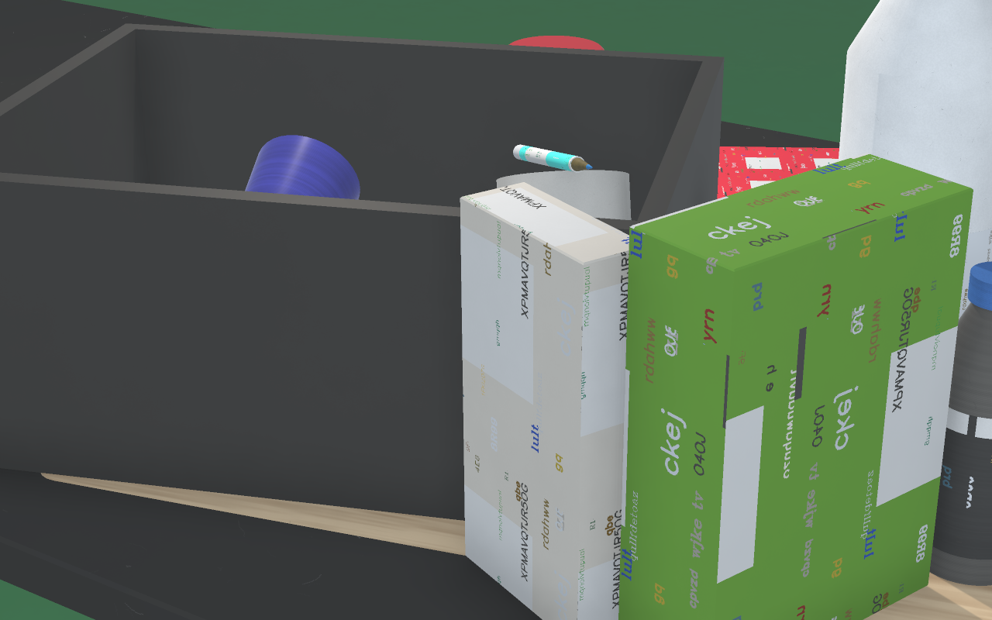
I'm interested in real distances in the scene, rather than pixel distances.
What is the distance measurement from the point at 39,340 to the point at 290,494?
15.6 centimetres

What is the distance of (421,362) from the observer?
87.4 centimetres

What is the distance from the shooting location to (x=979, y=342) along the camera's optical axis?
809 millimetres

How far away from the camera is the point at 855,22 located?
4.513 meters

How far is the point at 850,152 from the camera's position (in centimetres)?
86.7

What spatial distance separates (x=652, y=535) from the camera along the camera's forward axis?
0.769 meters

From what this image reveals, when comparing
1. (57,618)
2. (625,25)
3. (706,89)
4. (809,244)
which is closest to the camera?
(809,244)

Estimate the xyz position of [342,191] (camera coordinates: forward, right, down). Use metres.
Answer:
(1.062, -0.094, -0.072)

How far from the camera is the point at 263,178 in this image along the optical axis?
104.8cm

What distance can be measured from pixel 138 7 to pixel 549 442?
162.81 inches

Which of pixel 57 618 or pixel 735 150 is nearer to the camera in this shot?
pixel 735 150

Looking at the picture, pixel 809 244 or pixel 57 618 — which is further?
pixel 57 618

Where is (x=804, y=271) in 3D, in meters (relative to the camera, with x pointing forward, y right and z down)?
(0.709, 0.126, -0.016)

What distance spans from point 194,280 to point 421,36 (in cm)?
359.3

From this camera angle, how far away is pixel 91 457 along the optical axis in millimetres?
944

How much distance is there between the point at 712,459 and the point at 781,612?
0.327 ft

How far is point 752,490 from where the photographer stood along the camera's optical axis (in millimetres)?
735
